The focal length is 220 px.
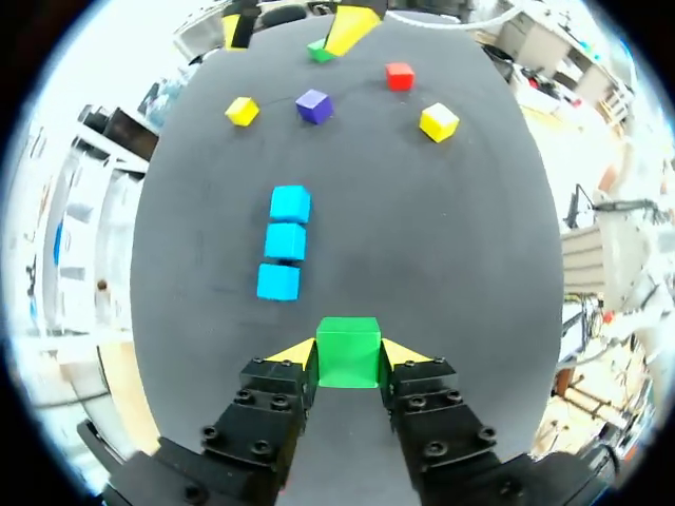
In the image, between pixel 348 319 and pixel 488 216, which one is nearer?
pixel 348 319

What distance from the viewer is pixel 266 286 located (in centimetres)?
19.1

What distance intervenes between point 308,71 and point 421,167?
253mm

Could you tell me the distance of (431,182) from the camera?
0.699 ft

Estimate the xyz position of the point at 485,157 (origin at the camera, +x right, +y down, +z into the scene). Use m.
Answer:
(0.165, -0.120, 0.208)

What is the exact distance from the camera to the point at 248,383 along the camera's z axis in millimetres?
65

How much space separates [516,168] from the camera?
7.94 inches

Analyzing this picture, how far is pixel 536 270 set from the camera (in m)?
0.185

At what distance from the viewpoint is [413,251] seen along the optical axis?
0.207 m

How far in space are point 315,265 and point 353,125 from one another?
0.171 meters

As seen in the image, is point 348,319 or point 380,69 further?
point 380,69

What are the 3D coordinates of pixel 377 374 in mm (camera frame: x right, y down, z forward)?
(14, 57, 97)

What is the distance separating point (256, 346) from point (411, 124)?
0.312m

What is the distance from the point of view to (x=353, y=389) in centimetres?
19.7

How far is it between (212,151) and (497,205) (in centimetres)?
38.8

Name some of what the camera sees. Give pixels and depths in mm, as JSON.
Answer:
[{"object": "green cube", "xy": [348, 339], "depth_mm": 99}]

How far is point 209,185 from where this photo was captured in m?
0.252

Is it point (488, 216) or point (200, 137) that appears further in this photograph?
point (200, 137)
